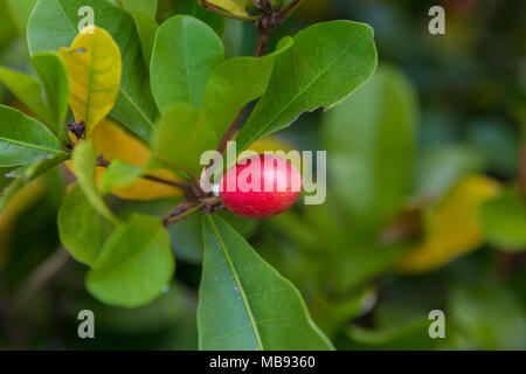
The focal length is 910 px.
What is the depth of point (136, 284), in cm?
20.6
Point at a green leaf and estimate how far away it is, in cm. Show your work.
Position in the image: (374, 145)
Opposite edges: (362, 222), (385, 67)
Apparent size = √((385 − 362)² + (222 − 67)²) = 157 px
Physical size ≈ 6.5 cm
Depth = focal length × physical size / apparent size = 910 × 6.5 / 157 = 37.7 cm
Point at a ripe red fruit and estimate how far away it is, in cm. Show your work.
Position in the image: (260, 187)
Opposite edges: (220, 194), (300, 179)
Apparent size = √((300 − 220)² + (194 − 179)²) = 81 px
Physical size ≈ 2.0 cm
Depth = focal length × physical size / apparent size = 910 × 2.0 / 81 = 22.5 cm
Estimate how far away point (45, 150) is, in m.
0.226
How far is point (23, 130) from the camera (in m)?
0.227
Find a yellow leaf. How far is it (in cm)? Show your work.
Position in the image: (132, 156)
Opposite edges: (95, 129), (178, 196)
Apparent size = √((178 − 95)² + (196 − 129)²) = 107 px
Physical size ≈ 3.1 cm
Depth = focal length × physical size / apparent size = 910 × 3.1 / 107 = 26.4 cm
